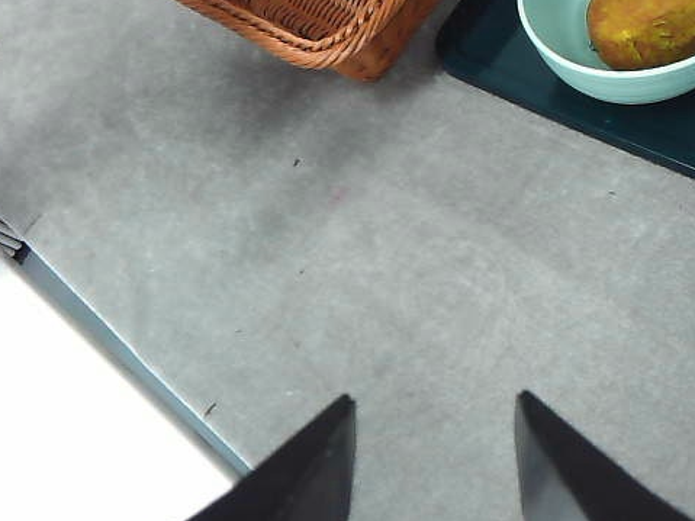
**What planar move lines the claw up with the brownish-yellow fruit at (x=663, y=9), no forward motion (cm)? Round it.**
11 centimeters right, then 7 centimeters up

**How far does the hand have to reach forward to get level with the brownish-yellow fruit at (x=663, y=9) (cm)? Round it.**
approximately 23 centimeters

